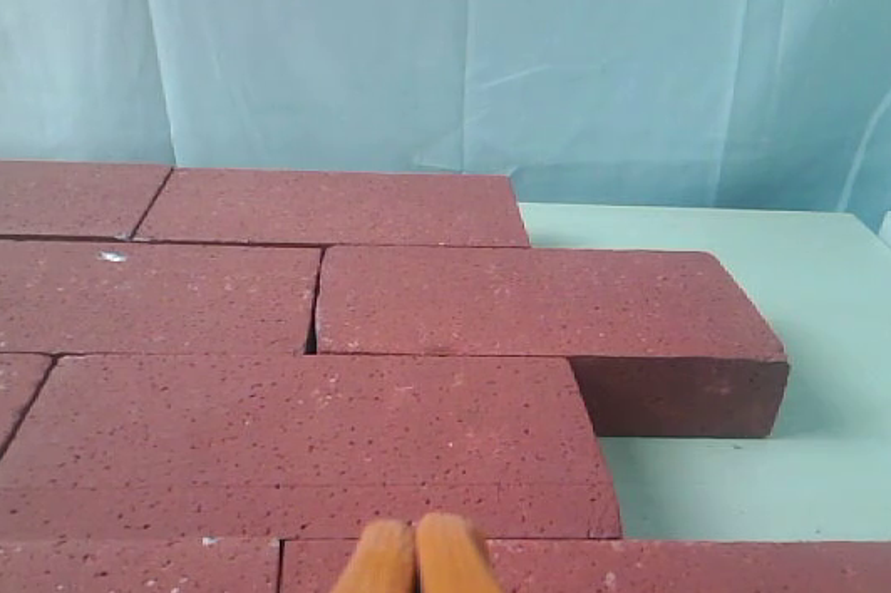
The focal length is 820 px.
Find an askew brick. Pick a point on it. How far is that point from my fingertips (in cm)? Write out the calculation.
Where the fingertips would meet: at (417, 579), depth ≈ 12.0 cm
Askew brick: at (260, 206), depth ≈ 53.9 cm
Ahead = object depth − fingertip depth = 53.9 − 12.0 = 41.9 cm
Right of the fingertips ≈ -10.5 cm
Down from the fingertips ≈ -13.2 cm
Distance = √(ahead² + right² + down²) = √(41.9² + (-10.5)² + (-13.2)²) = 45.2 cm
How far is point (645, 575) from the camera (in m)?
0.29
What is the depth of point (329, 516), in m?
0.31
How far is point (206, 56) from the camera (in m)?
0.68
